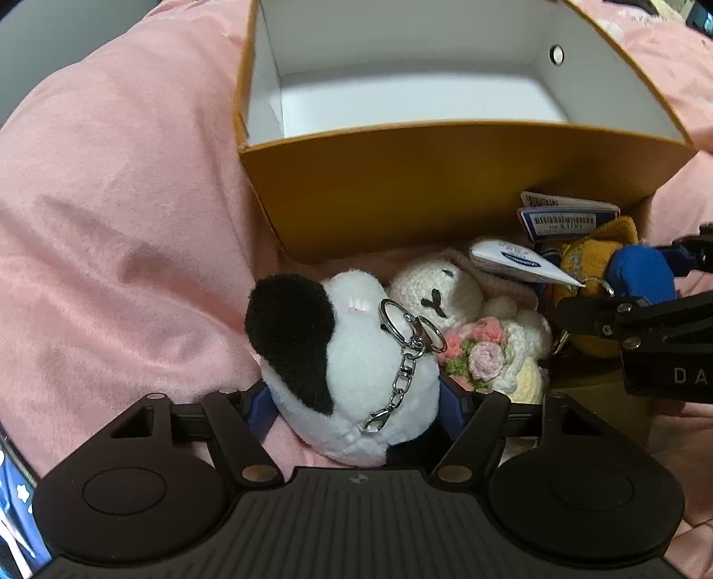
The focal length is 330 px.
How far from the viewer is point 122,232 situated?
111mm

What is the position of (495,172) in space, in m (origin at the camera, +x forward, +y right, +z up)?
(0.153, 0.071, 0.065)

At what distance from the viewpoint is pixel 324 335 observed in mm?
122

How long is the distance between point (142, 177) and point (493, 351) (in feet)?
0.605

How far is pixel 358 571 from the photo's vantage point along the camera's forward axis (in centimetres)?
3.8

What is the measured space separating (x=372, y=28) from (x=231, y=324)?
292 millimetres

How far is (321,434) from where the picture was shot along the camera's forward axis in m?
0.114

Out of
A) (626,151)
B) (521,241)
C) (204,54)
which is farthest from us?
(521,241)

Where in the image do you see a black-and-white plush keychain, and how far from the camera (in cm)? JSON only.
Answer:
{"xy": [338, 357], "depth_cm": 12.0}

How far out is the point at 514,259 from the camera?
161mm

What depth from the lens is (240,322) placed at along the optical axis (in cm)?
16.9

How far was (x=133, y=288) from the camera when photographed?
0.115 meters

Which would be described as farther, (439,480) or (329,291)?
(329,291)

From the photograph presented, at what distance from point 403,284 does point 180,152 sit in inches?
5.64

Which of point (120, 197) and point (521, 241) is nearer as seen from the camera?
point (120, 197)

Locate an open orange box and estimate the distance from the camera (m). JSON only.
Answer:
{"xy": [446, 186], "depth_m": 0.163}

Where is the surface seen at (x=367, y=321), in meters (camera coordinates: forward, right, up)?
(0.130, 0.004, -0.009)

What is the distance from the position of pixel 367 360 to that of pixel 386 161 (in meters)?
0.085

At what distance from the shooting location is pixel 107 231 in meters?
0.107
